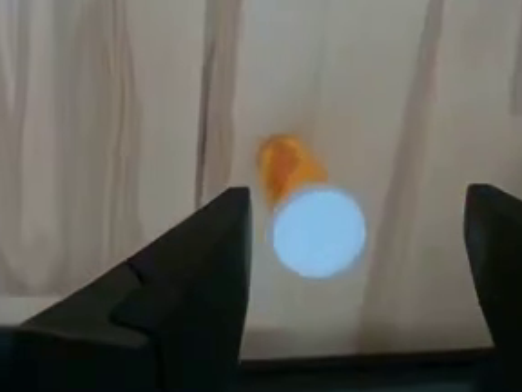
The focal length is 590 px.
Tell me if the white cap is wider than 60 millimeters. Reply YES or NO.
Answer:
NO
